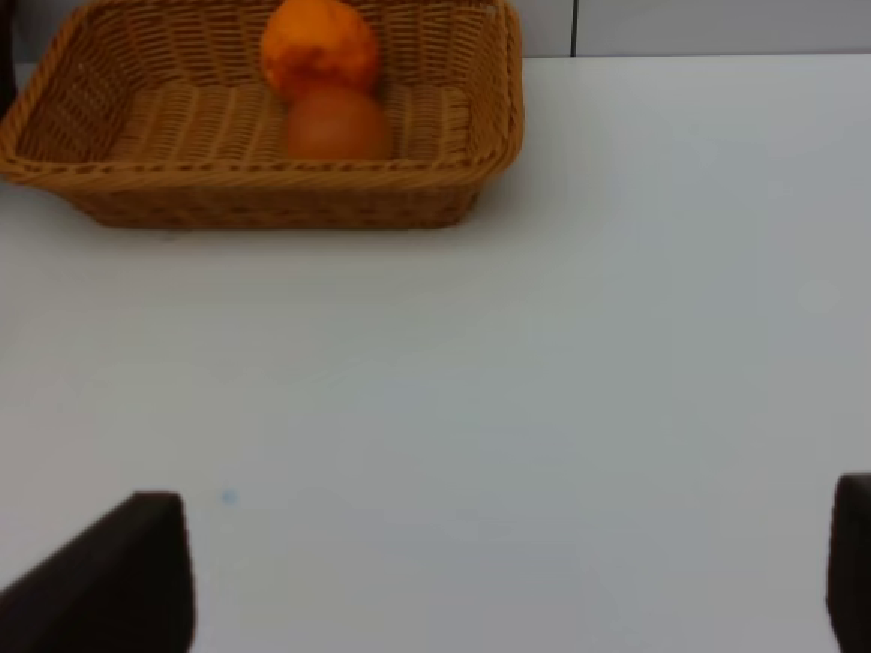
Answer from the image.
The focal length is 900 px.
Question: What is the depth gap between the gripper fingertips and the light tan basket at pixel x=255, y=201, along the approach direction only?
A: 190 mm
B: 401 mm
C: 90 mm
Answer: B

Question: What is the depth gap between the gripper fingertips and the red-orange fruit, along the approach direction only?
A: 431 mm
B: 622 mm
Answer: A

Question: Which way is the light tan basket from the gripper, left or right?
A: right
B: left
Answer: B

Question: Is the gripper lined up with the red-orange fruit to within 43 mm?
A: No
B: Yes
Answer: A

